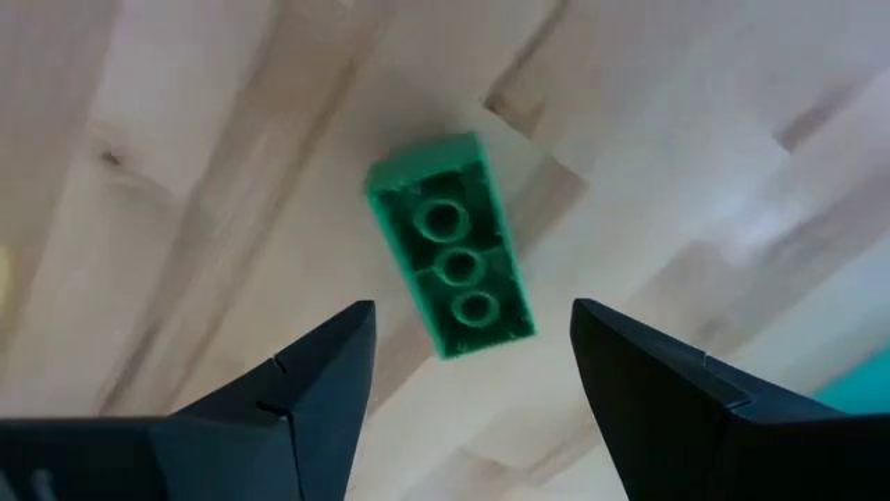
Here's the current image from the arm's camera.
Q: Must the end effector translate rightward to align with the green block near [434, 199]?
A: No
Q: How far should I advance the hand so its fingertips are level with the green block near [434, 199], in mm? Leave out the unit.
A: 13
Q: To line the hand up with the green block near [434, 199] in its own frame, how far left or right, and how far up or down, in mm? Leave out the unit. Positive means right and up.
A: -12, 27
